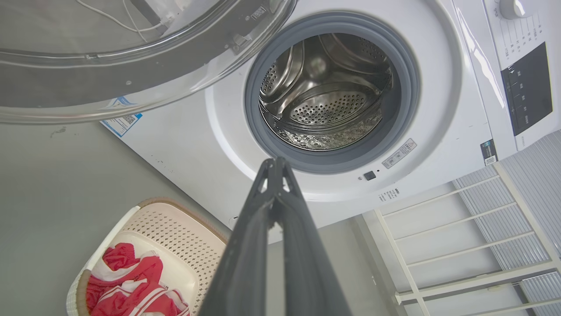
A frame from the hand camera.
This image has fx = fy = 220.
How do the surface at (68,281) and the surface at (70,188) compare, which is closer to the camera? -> The surface at (68,281)
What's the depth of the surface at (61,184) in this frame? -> 16.6 inches
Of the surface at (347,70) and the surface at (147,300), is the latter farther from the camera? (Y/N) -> N
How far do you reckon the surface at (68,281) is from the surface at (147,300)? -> 5.9 inches
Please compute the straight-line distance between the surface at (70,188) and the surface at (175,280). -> 12.1 inches
